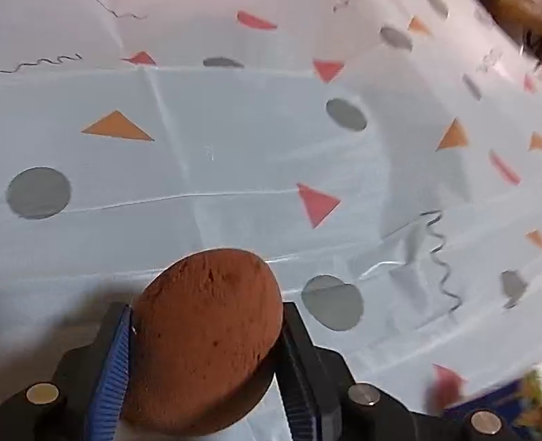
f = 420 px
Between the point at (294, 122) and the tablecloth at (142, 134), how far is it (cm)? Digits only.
9.7
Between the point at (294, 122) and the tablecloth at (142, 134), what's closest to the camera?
tablecloth at (142, 134)
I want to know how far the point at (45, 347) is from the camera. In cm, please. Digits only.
13.7
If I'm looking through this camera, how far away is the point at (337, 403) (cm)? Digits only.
7.9
